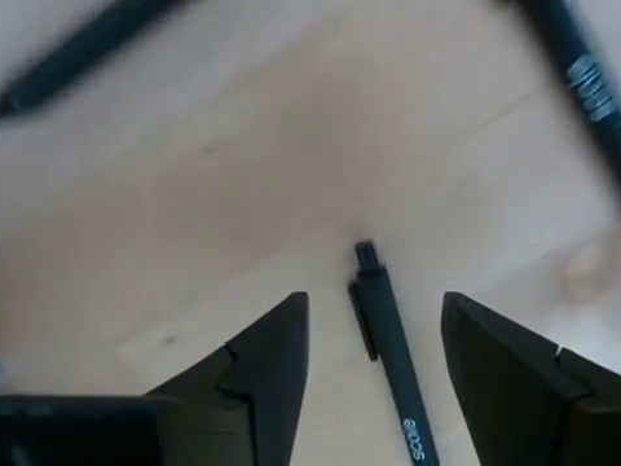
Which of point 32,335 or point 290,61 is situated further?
point 32,335

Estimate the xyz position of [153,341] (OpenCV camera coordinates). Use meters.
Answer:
(-0.053, 0.036, 0.142)

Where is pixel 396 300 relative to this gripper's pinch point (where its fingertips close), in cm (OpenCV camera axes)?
(1.5, 0.2, 2.9)

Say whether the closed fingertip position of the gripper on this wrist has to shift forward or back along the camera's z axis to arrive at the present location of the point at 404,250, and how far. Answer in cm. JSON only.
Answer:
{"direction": "forward", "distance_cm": 2.4}

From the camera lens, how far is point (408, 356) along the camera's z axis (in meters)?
0.141

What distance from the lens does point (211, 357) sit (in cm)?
6.9

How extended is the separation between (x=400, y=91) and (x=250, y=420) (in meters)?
0.095

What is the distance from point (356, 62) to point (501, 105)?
4.4 centimetres

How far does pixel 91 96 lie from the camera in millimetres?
118

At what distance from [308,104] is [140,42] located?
0.048m

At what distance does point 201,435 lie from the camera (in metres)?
0.045

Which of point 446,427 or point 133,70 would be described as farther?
point 446,427

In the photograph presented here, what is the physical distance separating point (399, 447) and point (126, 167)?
0.450ft

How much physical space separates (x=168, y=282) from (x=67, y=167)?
0.045m

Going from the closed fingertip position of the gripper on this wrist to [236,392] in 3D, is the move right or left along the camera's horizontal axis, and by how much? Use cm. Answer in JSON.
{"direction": "left", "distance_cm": 2.4}

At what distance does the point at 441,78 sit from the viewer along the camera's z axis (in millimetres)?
118

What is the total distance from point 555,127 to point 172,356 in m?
0.143

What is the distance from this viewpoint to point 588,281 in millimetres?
137

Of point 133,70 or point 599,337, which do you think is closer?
point 133,70

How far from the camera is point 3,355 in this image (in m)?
0.143

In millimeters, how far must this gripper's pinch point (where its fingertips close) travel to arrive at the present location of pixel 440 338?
22

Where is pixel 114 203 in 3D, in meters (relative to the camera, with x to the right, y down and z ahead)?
(-0.059, -0.009, 0.128)

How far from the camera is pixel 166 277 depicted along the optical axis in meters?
0.135

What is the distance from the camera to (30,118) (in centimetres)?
12.0

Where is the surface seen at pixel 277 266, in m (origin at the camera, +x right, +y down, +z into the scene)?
(-0.010, 0.011, 0.134)
